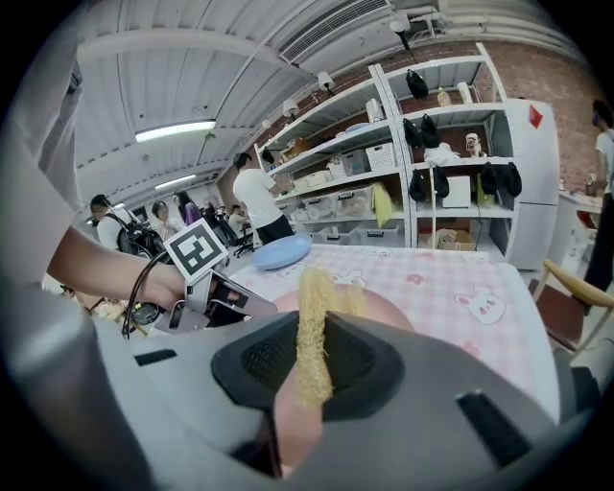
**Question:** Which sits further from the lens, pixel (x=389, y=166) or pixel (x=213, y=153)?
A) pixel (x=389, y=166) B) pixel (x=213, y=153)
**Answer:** B)

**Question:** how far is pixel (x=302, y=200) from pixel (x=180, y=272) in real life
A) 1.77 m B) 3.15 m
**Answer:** A)

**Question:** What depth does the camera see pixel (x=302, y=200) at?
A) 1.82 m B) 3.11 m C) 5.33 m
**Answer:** A)

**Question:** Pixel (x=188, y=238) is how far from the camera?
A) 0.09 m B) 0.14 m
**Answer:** B)

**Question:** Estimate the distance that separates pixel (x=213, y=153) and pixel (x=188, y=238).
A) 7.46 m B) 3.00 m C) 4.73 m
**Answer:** C)

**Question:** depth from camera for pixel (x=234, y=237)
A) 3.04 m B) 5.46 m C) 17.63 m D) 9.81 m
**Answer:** A)

